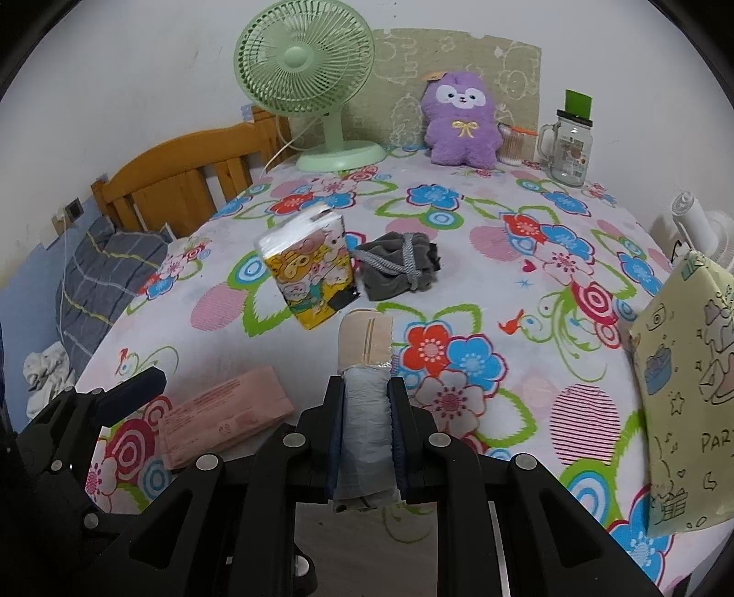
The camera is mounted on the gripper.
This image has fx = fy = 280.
[request] If this photo were printed as a transparency, would the flowery cloth at 504,256 appear on the left or right when viewed face-down?
[reply] left
[request] Imagine a barrier running down the left edge of the frame. Which would be nearer to it sideways, the green fan at 304,82 or the purple plush toy at 461,126?
[reply] the green fan
[request] Suppose a detector swapped the horizontal pixel positions of the purple plush toy at 461,126 and the green fan at 304,82, with x growing rightward. Would the x-value it gives the green fan at 304,82 be too large or too small?
[reply] too large
